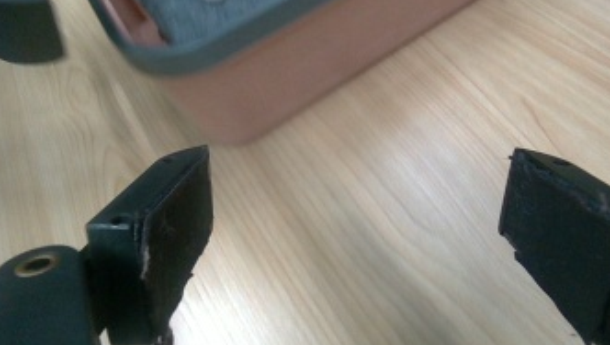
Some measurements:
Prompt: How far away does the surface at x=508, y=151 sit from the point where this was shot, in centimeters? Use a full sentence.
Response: The estimated depth of the surface at x=508, y=151 from the camera is 21.4 centimeters.

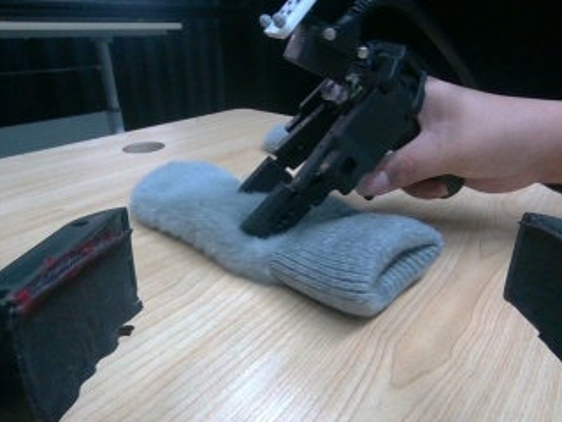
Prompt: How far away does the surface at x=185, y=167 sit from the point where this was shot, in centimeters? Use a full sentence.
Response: The estimated depth of the surface at x=185, y=167 from the camera is 30.4 centimeters.

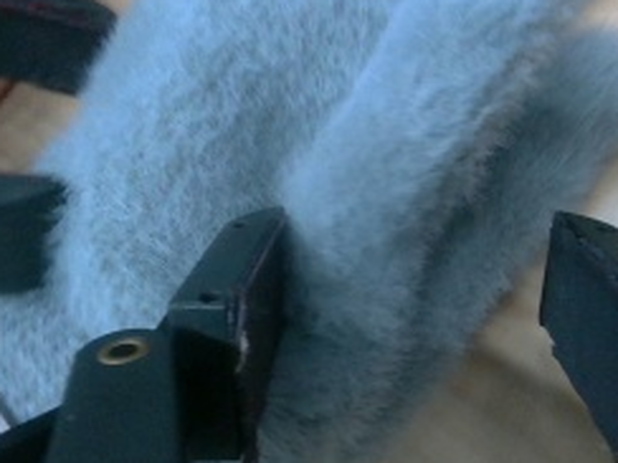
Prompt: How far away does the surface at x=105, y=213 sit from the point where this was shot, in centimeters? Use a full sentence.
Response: The estimated depth of the surface at x=105, y=213 from the camera is 11.2 centimeters.

